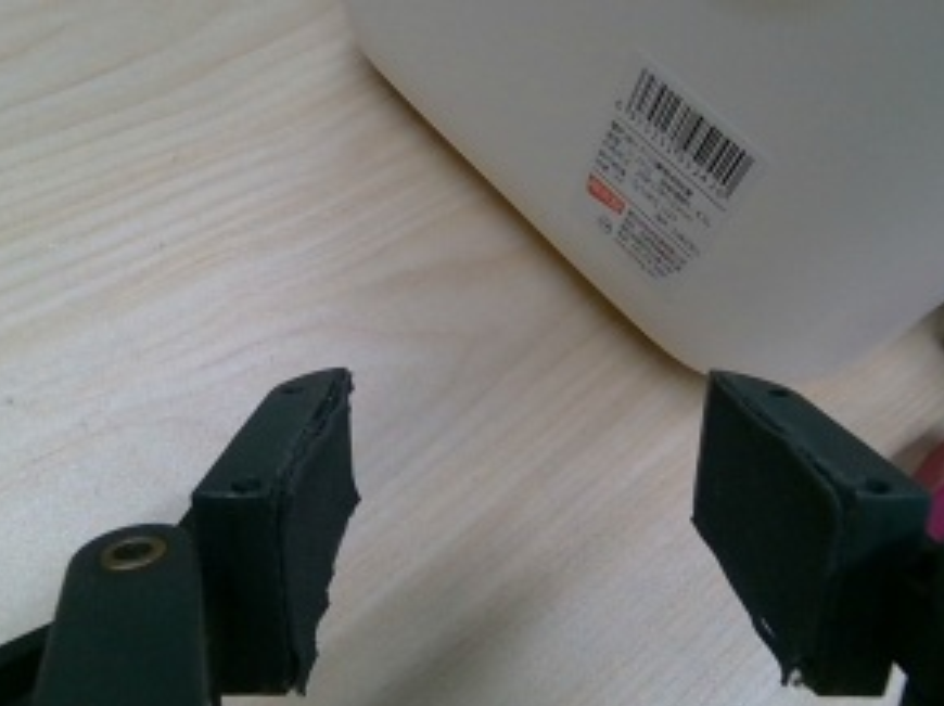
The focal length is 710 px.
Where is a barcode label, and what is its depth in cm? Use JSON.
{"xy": [685, 131], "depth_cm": 11.7}
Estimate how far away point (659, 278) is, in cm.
14.1
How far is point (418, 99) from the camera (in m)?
0.17
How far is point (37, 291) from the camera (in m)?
0.15
